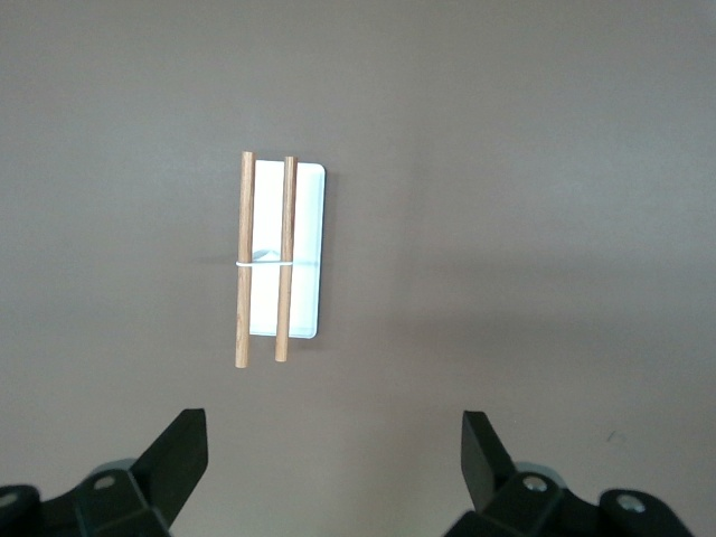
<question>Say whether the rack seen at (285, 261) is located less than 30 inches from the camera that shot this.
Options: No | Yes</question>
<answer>Yes</answer>
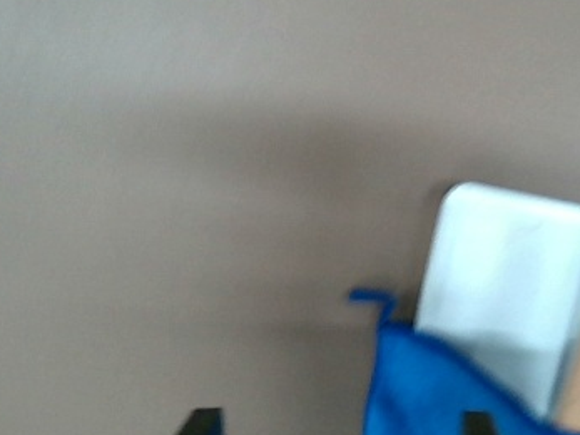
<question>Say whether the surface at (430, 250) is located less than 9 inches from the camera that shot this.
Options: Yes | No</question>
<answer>No</answer>
